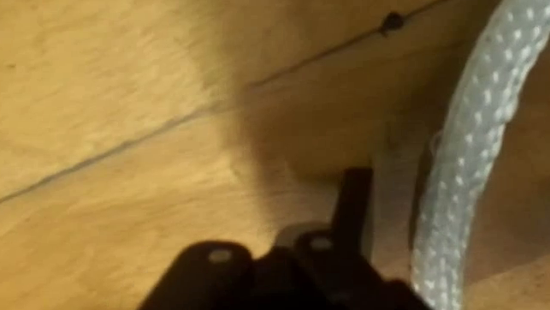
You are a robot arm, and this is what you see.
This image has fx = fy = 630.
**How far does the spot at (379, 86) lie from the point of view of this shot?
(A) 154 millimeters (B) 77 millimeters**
A

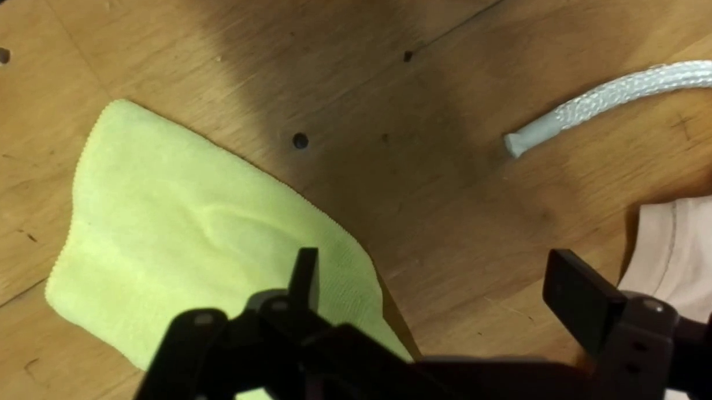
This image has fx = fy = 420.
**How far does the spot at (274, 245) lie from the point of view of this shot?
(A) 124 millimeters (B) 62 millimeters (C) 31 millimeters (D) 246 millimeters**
D

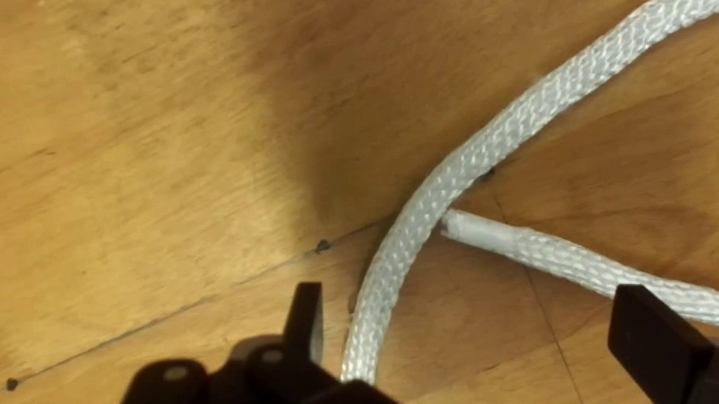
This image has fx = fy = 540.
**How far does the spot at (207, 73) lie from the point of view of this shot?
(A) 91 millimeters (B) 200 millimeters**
B

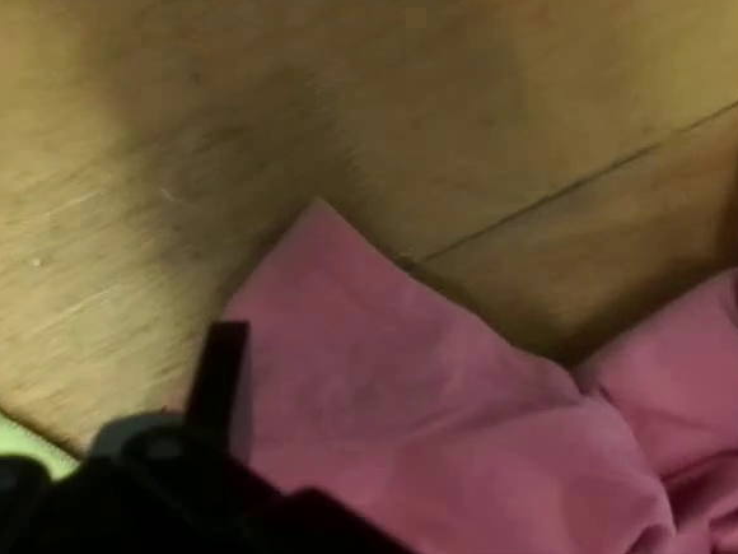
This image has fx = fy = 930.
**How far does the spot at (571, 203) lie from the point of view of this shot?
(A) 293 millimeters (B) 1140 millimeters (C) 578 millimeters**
A

